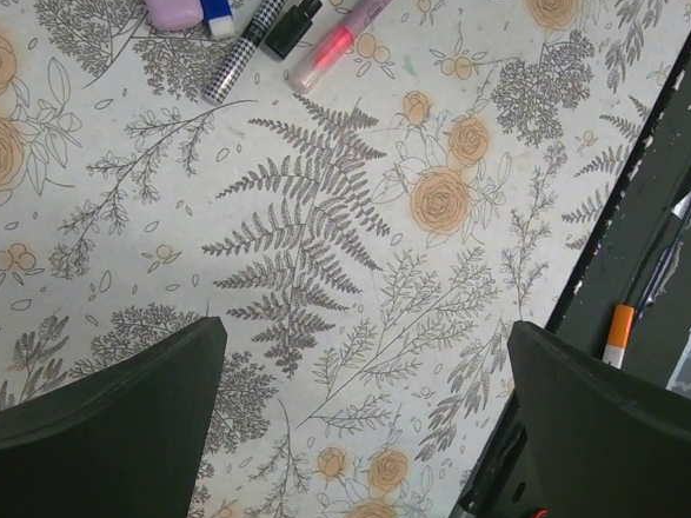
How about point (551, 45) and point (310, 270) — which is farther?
point (551, 45)

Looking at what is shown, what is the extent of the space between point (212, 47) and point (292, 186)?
8.0 cm

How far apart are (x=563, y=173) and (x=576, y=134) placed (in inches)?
1.06

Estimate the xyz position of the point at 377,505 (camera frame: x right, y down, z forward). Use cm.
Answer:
(2.1, 16.0, 32.5)

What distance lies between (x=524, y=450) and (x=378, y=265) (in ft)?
0.567

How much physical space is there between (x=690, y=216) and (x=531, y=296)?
0.143 m

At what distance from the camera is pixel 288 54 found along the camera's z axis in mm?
261

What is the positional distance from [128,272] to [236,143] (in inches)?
3.40

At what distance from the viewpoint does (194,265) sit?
27.3 cm

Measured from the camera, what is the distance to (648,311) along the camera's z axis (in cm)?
36.0

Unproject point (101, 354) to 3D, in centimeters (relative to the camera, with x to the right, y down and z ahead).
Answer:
(-12.5, 5.0, 26.7)

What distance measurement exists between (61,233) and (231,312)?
91 mm

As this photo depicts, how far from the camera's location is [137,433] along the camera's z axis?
0.096m

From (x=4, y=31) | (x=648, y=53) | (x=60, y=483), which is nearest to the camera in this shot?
(x=60, y=483)

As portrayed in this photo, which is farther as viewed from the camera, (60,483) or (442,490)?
(442,490)

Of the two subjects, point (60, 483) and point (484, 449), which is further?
point (484, 449)

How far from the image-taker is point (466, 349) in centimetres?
32.6

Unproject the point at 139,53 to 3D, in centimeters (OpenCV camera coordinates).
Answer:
(-10.0, -10.0, 25.2)

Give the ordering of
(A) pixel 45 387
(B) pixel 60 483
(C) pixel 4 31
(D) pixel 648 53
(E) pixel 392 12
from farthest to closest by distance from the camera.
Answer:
(D) pixel 648 53, (E) pixel 392 12, (A) pixel 45 387, (C) pixel 4 31, (B) pixel 60 483

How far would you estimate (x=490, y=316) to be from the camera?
0.328 metres

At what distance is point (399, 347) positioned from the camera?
313 millimetres

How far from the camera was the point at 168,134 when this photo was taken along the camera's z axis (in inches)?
10.27

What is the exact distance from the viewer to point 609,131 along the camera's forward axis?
1.090ft
